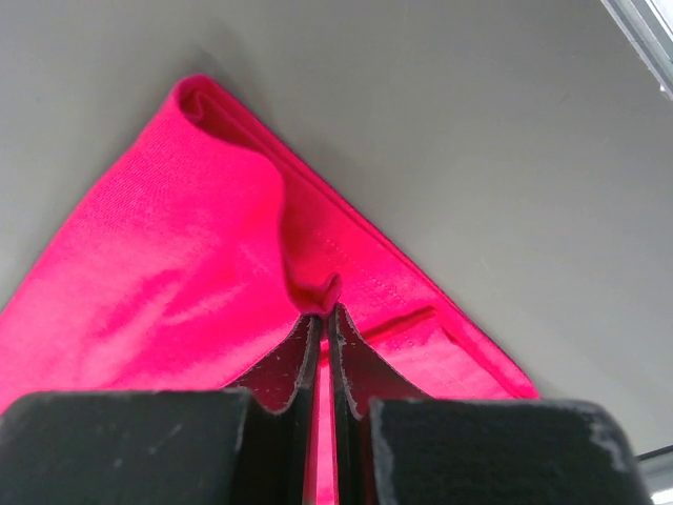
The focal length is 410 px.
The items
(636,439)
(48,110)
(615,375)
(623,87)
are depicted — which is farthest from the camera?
(636,439)

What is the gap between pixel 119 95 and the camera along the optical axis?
0.450ft

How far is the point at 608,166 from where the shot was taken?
0.13 m

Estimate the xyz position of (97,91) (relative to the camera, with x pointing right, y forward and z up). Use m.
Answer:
(-0.081, 0.137, 0.056)

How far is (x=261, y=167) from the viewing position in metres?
0.14

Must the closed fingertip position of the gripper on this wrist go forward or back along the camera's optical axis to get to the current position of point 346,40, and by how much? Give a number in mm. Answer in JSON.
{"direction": "back", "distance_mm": 29}

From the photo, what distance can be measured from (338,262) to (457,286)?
49 mm

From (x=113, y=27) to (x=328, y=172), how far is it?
80 millimetres

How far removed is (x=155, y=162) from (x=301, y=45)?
0.06m

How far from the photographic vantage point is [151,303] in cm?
17.8

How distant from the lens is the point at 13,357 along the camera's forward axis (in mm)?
212

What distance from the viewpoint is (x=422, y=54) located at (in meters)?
0.12

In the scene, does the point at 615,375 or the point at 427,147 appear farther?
the point at 615,375

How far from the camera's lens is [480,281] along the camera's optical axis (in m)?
0.16

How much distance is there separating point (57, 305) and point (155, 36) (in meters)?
0.13

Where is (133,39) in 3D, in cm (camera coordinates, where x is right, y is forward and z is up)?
(-6.3, 12.7, 6.7)

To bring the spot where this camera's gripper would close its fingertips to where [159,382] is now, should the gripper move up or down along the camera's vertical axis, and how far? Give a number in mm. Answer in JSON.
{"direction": "down", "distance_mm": 42}

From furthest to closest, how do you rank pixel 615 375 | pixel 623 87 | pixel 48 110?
1. pixel 615 375
2. pixel 48 110
3. pixel 623 87

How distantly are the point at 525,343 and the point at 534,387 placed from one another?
0.03 m

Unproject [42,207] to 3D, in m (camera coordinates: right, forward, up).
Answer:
(-0.121, 0.168, 0.020)

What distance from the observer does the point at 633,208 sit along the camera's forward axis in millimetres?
138

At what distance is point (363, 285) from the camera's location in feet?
0.54

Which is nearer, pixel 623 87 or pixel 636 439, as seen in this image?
pixel 623 87

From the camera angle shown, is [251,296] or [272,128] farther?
[251,296]

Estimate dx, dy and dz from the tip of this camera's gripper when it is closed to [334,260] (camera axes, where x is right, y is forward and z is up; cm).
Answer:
(0.3, 1.0, 1.8)

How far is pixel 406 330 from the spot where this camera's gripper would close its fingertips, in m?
0.04

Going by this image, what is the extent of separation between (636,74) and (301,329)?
119mm
